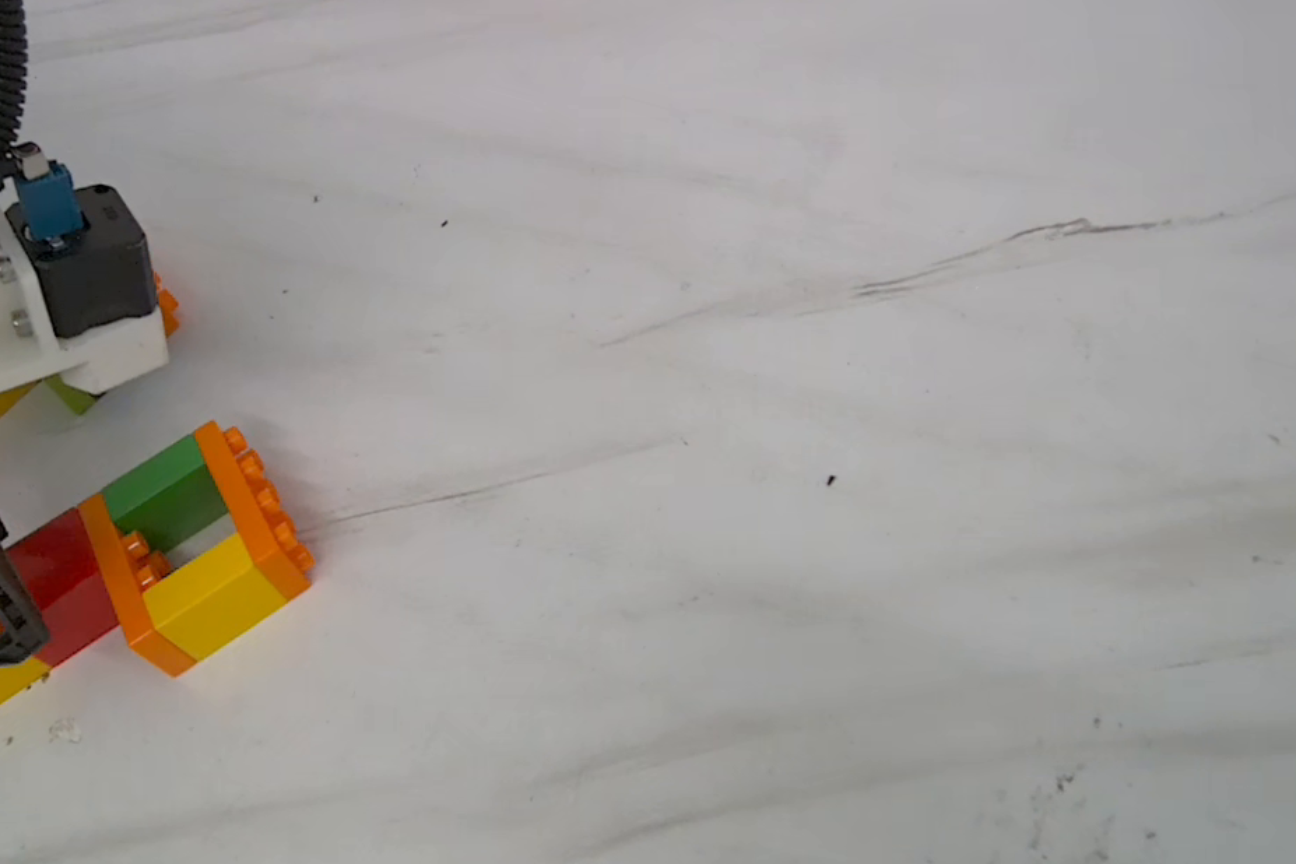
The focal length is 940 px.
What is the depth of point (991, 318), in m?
0.360
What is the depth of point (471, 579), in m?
0.341
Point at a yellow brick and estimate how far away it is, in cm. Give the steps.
Pixel: (210, 599)
Endpoints: (161, 633), (258, 570)
Size in the image = √((258 - 161)² + (633 - 570)²) = 116 px
Actual size ≈ 3.8 cm
Depth = focal length × actual size / size in the image = 940 × 3.8 / 116 = 30.8 cm
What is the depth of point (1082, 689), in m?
0.293
